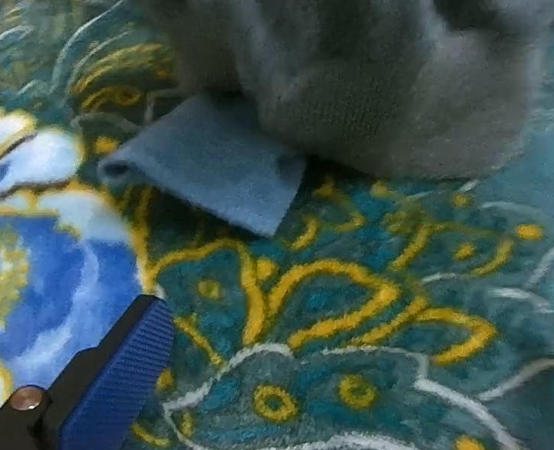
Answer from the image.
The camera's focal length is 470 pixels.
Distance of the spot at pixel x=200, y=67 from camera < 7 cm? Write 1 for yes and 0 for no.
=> 0
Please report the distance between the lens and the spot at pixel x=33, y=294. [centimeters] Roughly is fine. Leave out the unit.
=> 13
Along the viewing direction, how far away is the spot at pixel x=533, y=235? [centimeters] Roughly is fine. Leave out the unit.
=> 13
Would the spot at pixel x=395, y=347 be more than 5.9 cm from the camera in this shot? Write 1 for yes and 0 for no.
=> 1
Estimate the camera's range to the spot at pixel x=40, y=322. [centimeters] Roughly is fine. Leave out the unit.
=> 13
